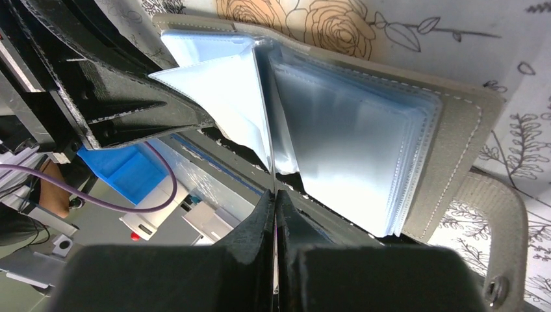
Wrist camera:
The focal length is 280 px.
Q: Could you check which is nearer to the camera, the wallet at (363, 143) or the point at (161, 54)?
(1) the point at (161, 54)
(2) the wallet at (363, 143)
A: (2)
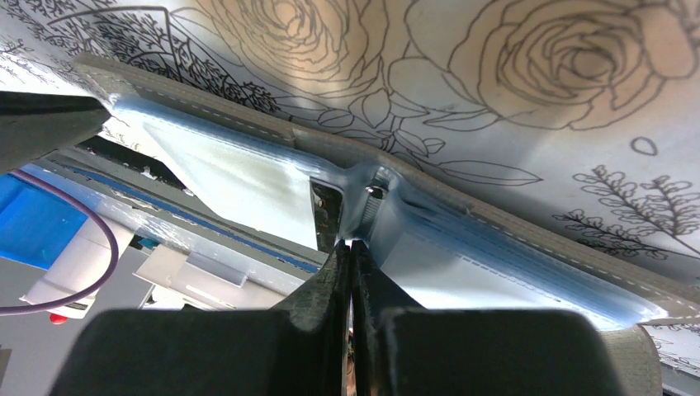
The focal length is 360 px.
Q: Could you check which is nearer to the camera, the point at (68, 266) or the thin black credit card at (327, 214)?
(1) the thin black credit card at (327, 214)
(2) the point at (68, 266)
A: (1)
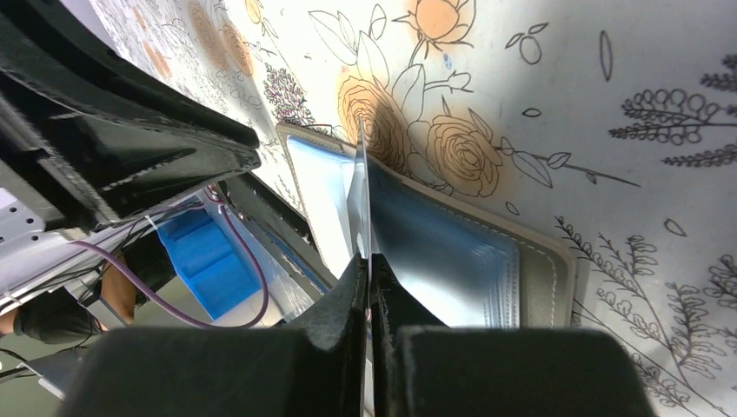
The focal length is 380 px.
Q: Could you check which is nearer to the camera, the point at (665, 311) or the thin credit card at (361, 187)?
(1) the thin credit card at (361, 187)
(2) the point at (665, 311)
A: (2)
